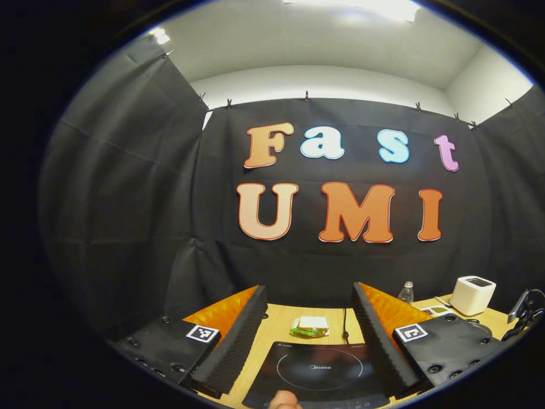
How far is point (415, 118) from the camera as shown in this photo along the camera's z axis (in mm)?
823

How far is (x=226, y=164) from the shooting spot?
3.698 ft

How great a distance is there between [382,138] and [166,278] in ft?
4.750

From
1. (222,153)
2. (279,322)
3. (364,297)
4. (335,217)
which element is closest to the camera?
(364,297)

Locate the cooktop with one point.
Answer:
[319, 371]

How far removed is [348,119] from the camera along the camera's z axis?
3.147 feet

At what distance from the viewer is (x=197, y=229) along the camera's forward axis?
0.999 metres

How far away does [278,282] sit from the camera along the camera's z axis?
0.869m

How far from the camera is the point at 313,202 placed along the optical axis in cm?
90.3

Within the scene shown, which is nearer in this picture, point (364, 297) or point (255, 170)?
point (364, 297)

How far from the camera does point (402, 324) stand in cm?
5.5

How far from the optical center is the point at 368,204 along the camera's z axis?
813 millimetres

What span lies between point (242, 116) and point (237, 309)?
1385mm

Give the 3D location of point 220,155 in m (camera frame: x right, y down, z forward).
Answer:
(-0.358, -0.368, 1.148)

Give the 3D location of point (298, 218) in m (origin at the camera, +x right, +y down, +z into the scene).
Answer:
(0.132, 0.083, 0.907)

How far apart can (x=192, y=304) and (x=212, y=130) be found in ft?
4.140

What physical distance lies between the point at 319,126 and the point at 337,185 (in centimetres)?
45.2

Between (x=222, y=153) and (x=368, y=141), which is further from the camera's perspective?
(x=222, y=153)
